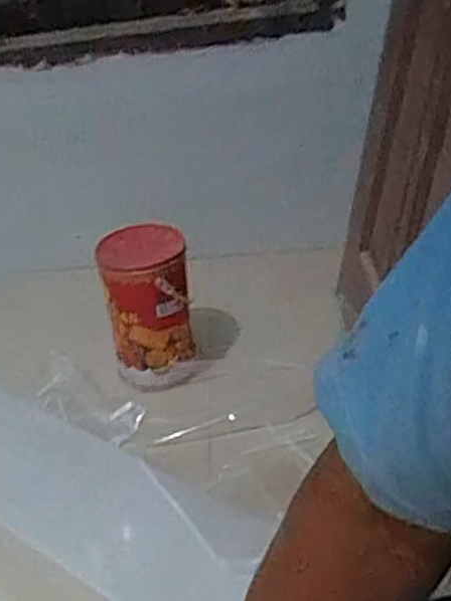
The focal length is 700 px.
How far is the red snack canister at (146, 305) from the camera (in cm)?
125.5
